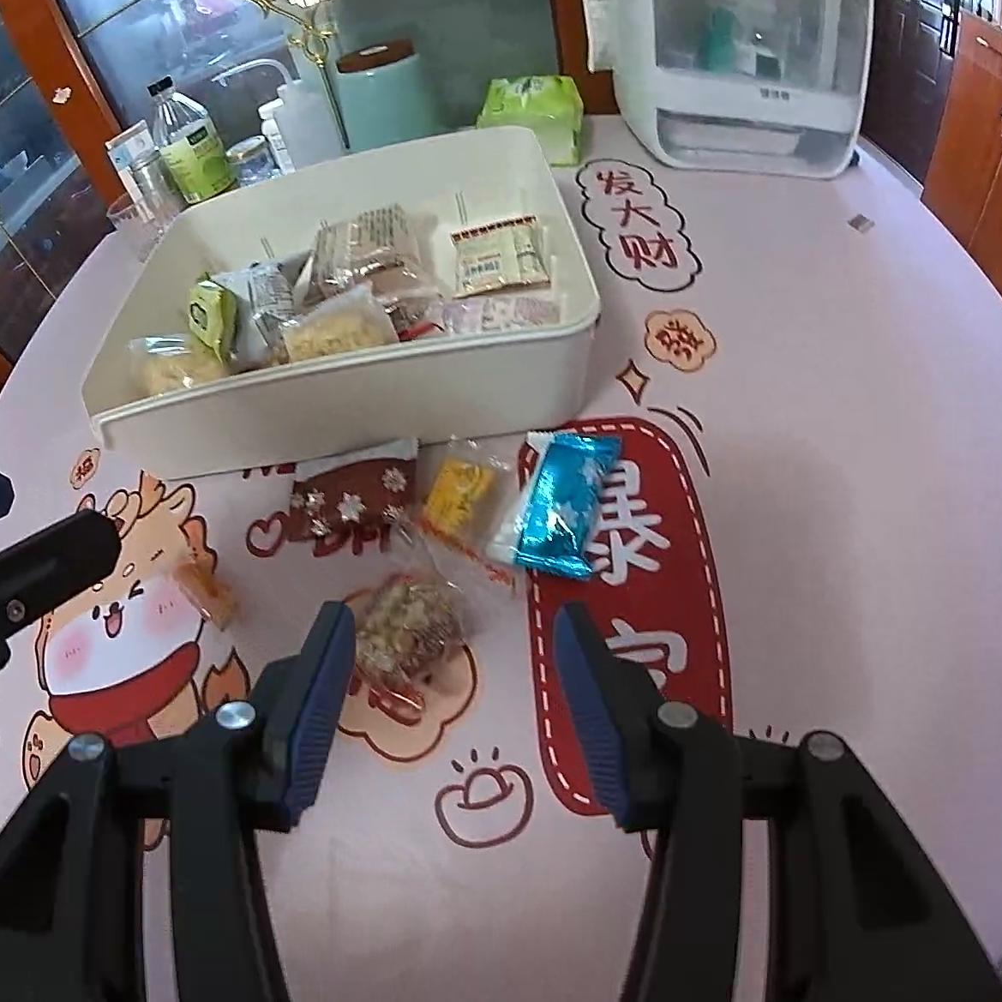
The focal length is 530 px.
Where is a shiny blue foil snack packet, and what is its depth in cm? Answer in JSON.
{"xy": [544, 536], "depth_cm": 25.0}
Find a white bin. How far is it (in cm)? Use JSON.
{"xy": [506, 381], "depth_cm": 25.3}
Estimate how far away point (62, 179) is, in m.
1.166
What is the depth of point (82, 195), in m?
1.276
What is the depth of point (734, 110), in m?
0.340
